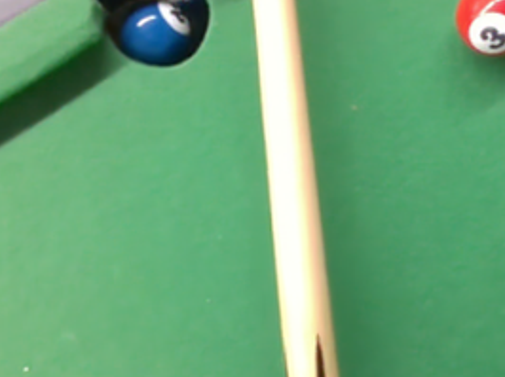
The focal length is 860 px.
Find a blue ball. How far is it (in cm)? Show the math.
Position in the image: (156, 29)
Endpoints: (120, 34), (192, 34)
Size in the image = 192 - 120 = 72 px
Real size ~ 2.4 cm
Distance = focal length * real size / size in the image = 860 * 2.4 / 72 = 28.7 cm
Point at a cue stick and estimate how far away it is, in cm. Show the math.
Position in the image: (308, 345)
Endpoints: (263, 139), (311, 134)
Size in the image = sqrt((311 - 263)**2 + (139 - 134)**2) = 48 px
Real size ~ 1.5 cm
Distance = focal length * real size / size in the image = 860 * 1.5 / 48 = 26.9 cm
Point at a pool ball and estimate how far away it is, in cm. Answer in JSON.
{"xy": [494, 16], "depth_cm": 26.9}
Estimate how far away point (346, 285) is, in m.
0.29
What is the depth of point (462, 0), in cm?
27.9
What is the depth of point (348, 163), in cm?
29.1
